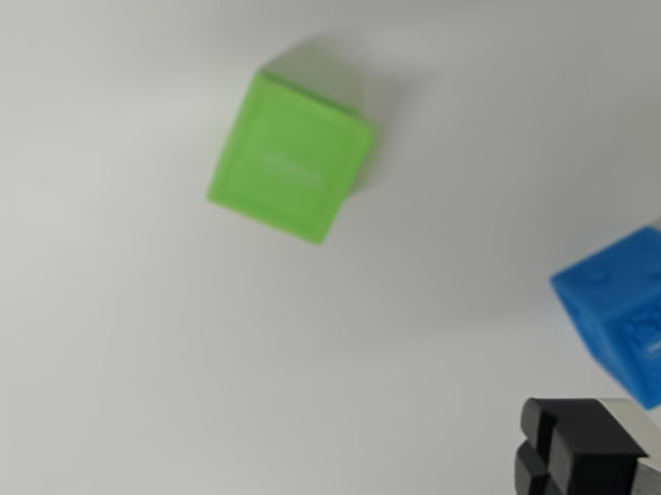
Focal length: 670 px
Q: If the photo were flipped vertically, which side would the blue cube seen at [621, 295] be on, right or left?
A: right
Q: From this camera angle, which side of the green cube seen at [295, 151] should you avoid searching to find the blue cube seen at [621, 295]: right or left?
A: left
